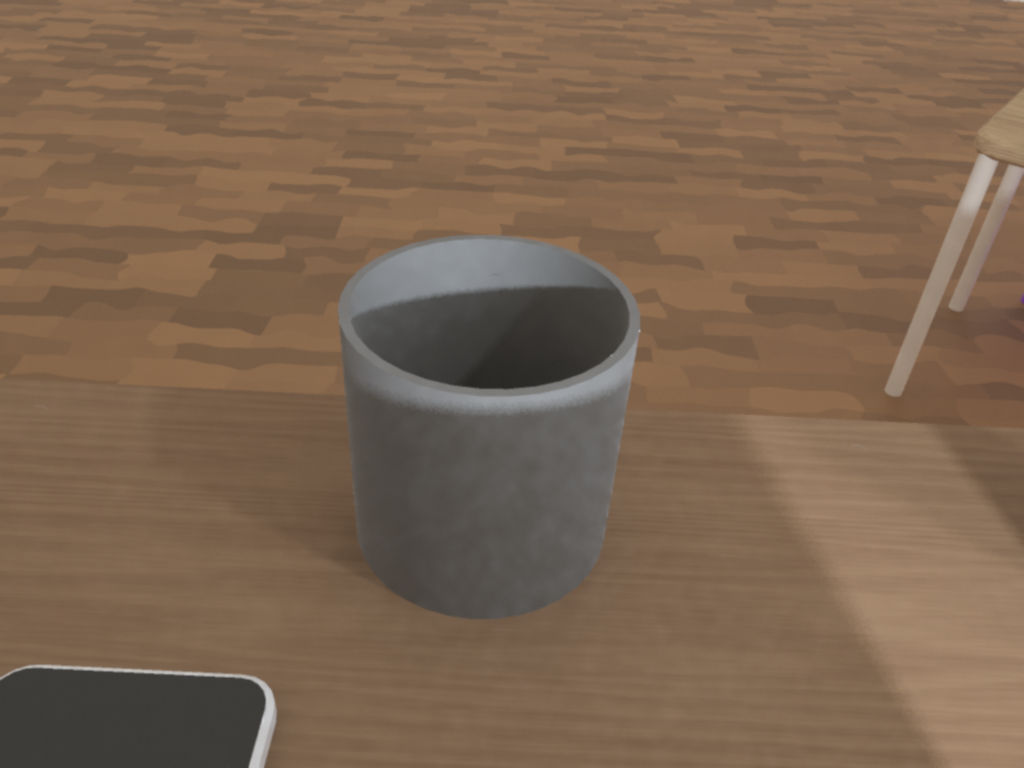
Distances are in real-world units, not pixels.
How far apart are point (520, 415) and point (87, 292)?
161.0 cm

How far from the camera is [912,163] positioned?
92.02 inches

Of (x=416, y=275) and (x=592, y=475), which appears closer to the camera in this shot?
(x=592, y=475)

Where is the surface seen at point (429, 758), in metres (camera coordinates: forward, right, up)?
(0.225, -0.022, -0.100)

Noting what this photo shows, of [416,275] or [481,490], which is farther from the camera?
[416,275]

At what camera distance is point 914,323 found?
4.539 feet

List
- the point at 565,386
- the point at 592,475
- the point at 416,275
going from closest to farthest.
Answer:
the point at 565,386 → the point at 592,475 → the point at 416,275

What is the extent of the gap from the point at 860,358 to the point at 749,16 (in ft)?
8.399

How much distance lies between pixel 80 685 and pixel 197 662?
0.100 feet

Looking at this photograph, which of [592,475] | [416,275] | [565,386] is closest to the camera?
[565,386]

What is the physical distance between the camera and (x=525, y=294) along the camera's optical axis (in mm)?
286

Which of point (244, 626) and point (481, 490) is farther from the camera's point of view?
point (244, 626)

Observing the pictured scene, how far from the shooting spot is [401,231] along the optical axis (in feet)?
6.099

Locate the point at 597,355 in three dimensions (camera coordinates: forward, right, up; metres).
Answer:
(0.277, 0.028, 0.009)

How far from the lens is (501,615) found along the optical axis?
262mm

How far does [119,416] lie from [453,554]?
16.4 centimetres

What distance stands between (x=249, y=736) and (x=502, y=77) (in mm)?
2762

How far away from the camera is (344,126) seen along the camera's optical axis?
233.9 centimetres

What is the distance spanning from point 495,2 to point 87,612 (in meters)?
3.696

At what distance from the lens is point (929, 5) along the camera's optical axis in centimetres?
393.1

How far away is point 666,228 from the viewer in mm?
1938

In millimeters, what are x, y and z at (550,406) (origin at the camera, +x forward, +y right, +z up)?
(215, 10, -6)

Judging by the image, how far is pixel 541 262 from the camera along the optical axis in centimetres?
27.7
